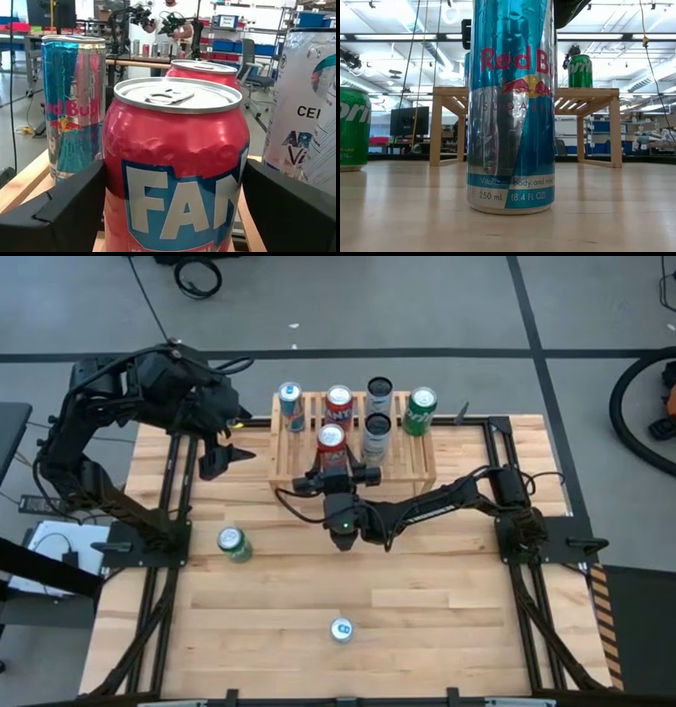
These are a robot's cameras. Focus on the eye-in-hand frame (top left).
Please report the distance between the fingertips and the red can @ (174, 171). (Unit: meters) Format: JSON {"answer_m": 0.021}
